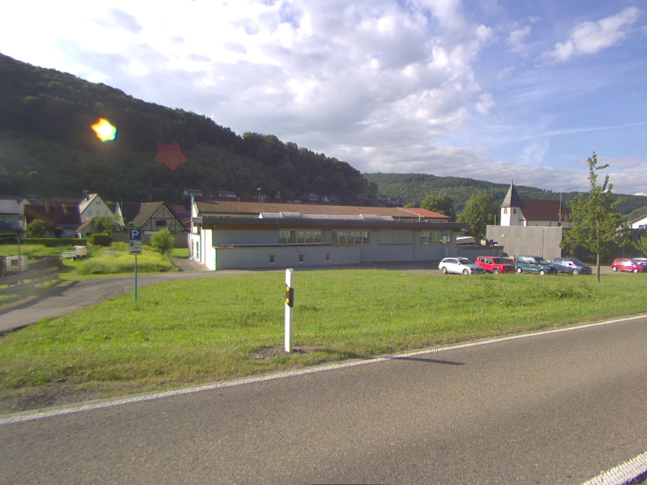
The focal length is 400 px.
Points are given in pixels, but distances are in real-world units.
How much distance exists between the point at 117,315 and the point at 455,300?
9799mm

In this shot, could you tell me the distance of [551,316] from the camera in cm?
787

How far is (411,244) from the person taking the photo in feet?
161

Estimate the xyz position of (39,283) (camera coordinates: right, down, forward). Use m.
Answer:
(-15.69, 2.18, 23.19)

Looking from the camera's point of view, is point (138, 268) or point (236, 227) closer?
point (138, 268)

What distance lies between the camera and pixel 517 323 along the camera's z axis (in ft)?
23.6

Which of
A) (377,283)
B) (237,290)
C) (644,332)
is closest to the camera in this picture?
(644,332)

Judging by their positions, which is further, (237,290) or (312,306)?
(237,290)

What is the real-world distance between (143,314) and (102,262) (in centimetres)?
2899

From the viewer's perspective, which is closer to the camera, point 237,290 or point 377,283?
point 237,290

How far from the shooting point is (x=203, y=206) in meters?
57.6

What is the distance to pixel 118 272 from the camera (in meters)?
31.0

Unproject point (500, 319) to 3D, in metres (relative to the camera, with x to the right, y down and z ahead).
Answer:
(3.45, 1.45, 7.56)

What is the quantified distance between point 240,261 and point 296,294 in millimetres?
24453

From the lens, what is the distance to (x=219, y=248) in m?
37.8

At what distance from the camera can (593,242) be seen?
22.3 meters

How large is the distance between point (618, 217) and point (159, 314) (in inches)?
957

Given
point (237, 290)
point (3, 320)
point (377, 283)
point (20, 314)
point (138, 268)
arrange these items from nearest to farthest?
1. point (3, 320)
2. point (20, 314)
3. point (237, 290)
4. point (377, 283)
5. point (138, 268)

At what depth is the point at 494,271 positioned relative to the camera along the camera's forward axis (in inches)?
1146

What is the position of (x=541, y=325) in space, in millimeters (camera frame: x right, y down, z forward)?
(4034, 1491, 7116)

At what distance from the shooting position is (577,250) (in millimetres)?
57264

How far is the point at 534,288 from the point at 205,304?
12.2m

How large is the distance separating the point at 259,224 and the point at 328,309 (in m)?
31.5
